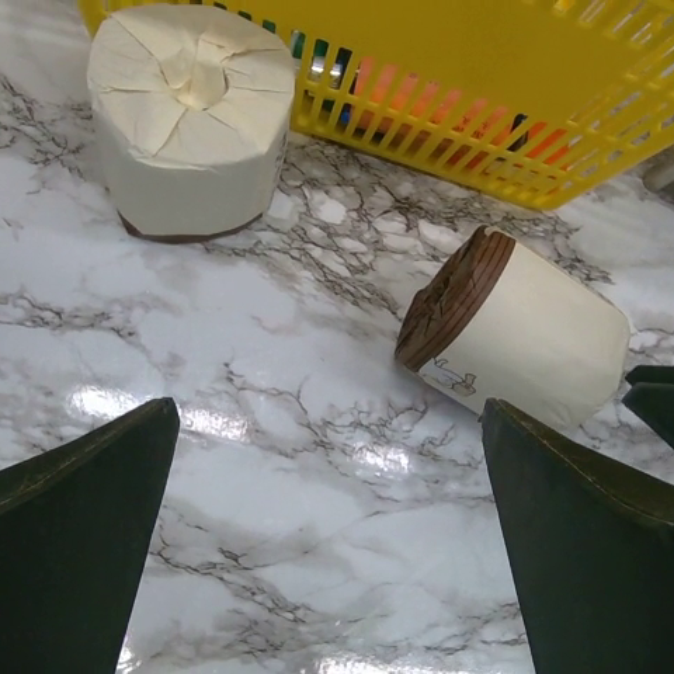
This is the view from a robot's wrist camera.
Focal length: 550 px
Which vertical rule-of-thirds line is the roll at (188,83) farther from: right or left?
right

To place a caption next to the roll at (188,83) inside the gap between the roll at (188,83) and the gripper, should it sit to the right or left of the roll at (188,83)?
right

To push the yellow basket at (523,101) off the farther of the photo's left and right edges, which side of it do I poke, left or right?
right

